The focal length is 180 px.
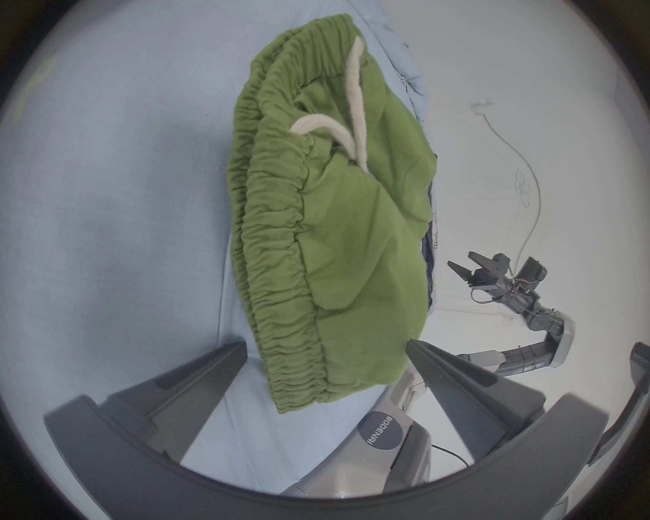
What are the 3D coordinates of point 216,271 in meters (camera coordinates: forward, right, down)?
(0.069, -0.048, 0.005)

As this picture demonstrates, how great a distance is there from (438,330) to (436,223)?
22.47 inches

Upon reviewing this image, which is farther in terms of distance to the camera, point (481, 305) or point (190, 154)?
point (481, 305)

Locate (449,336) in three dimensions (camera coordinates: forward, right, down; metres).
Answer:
(0.707, 0.604, 0.375)

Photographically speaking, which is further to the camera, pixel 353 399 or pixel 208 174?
pixel 353 399

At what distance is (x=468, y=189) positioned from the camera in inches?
29.98

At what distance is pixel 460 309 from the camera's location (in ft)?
2.476

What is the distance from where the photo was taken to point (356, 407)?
19.7 centimetres

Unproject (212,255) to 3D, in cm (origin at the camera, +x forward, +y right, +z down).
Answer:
(6.8, -4.9, -0.2)

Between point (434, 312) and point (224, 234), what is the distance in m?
1.023

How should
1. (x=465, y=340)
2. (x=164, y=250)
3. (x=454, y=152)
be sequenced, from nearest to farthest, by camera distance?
(x=164, y=250), (x=465, y=340), (x=454, y=152)

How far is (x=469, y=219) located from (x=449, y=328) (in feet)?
1.904

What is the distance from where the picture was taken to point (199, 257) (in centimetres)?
6.3

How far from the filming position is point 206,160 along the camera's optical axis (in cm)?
5.9

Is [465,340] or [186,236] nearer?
[186,236]

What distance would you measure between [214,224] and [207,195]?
0.043 ft

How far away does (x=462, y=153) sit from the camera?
2.547 feet

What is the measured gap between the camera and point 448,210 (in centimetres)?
83.3

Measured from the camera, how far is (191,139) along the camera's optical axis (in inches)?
2.05

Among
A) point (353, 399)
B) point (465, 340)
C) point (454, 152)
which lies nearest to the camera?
point (353, 399)

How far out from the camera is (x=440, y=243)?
2.819 ft

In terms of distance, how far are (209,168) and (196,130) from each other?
0.062 ft
